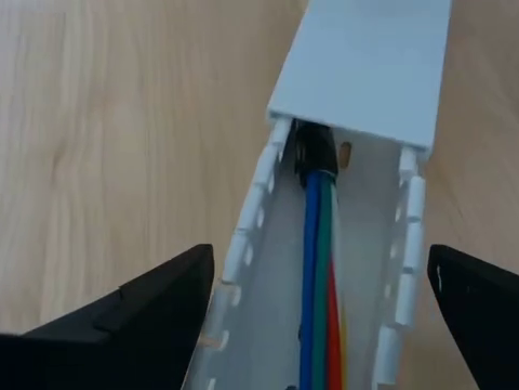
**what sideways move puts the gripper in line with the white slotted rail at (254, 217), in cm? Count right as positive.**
-2.2

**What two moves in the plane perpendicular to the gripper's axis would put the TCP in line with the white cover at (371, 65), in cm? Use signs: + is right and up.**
[1.7, 5.7]

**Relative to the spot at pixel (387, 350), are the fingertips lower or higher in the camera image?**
higher

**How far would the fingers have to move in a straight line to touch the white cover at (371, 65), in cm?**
6.9

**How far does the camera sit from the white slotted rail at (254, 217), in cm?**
10.5

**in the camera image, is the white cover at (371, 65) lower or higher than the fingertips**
higher

